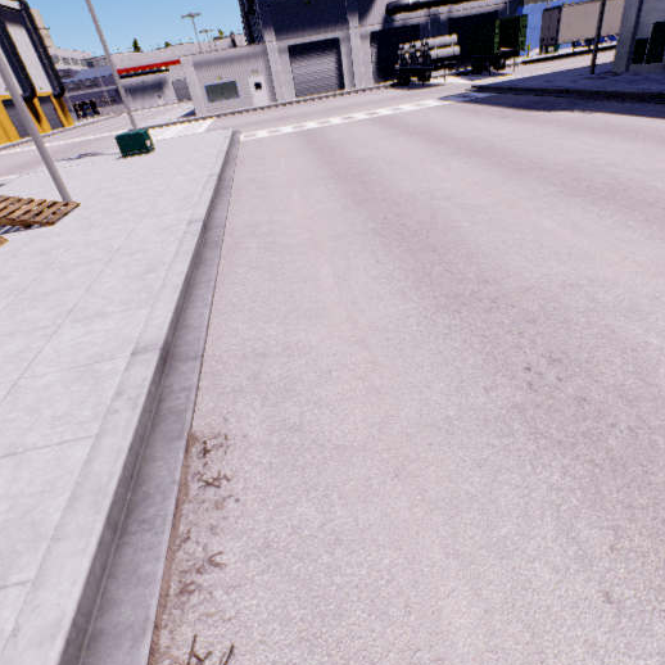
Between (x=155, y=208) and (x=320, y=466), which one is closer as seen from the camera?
(x=320, y=466)

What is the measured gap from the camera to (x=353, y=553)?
2.70m

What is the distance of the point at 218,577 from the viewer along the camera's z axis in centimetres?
271

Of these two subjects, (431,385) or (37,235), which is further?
(37,235)

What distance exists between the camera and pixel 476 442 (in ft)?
10.8

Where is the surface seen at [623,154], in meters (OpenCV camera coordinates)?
(6.71, -4.10, 9.38)

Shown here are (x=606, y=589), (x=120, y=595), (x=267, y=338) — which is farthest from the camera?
(x=267, y=338)

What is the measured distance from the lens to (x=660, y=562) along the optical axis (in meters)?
2.38

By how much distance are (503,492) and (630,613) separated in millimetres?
889

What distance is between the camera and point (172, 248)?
767 cm

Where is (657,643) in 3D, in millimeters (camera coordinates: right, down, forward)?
(1663, 1588, 2077)

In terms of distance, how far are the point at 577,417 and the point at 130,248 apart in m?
7.93

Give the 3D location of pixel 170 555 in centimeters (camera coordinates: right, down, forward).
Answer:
(-113, 155, 288)

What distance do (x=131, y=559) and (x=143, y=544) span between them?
0.34 feet

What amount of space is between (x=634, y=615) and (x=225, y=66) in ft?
154

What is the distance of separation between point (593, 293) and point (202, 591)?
497cm

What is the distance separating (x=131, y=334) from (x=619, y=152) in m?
11.1

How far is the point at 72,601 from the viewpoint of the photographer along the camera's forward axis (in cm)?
244

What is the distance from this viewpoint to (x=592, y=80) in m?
19.5

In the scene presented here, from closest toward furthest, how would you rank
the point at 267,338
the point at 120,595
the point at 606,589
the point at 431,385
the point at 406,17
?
the point at 606,589
the point at 120,595
the point at 431,385
the point at 267,338
the point at 406,17

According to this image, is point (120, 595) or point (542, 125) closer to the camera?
point (120, 595)

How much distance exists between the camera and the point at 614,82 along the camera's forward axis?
1764cm

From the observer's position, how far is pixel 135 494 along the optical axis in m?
3.29
